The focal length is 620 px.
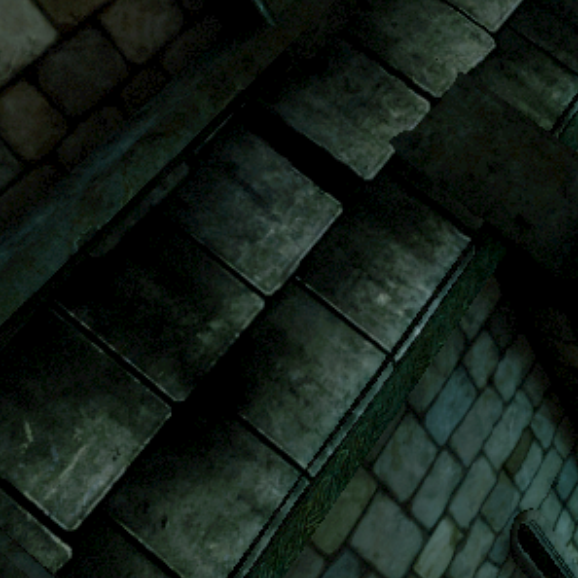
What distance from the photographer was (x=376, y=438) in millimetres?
2996

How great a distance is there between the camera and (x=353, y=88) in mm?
3249

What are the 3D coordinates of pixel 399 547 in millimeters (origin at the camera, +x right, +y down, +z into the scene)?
(641, 1450, 3608)

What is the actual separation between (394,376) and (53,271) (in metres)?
1.60

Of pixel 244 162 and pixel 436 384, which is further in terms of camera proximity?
pixel 436 384

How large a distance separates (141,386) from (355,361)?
948mm

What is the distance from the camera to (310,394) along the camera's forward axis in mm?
2820

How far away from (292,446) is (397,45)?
7.23 ft

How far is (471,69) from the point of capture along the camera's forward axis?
3.38m

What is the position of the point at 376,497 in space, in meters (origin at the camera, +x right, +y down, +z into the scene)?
(0.48, 1.11, 3.41)

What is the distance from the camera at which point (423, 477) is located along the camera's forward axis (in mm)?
3610

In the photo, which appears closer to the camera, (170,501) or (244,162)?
(170,501)

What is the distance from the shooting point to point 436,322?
3.09 m

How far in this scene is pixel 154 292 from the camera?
2.86 meters

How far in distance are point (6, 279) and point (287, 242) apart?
1211 mm

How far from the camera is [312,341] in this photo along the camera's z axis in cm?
288

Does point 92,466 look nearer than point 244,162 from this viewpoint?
Yes

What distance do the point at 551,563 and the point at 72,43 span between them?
16.4 ft

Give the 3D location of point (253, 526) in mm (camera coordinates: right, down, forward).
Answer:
(-134, 966, 2657)

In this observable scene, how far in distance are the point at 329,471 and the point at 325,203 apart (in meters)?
1.26

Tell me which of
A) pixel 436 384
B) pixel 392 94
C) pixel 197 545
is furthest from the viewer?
pixel 436 384

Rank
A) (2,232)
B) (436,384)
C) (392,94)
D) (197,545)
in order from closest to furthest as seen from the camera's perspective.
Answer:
(197,545) → (2,232) → (392,94) → (436,384)

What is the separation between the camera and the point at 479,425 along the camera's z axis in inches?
152
